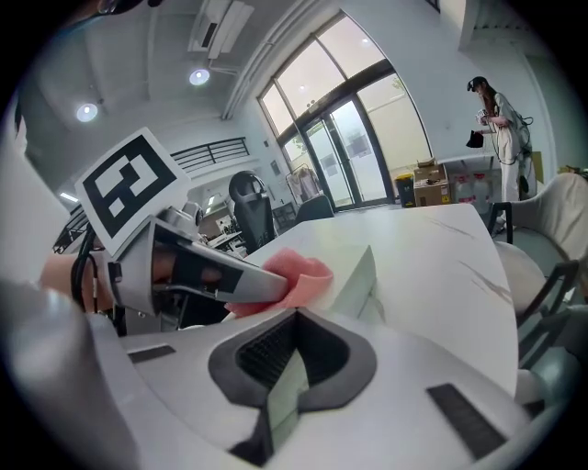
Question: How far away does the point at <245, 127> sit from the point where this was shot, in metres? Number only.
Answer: 3.543

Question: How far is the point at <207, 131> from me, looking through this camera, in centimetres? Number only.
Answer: 316.2

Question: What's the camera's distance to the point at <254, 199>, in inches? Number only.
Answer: 27.8

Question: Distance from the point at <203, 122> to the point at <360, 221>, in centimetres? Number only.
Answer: 539.5

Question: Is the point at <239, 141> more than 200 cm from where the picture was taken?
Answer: Yes

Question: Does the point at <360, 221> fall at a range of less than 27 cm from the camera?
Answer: No

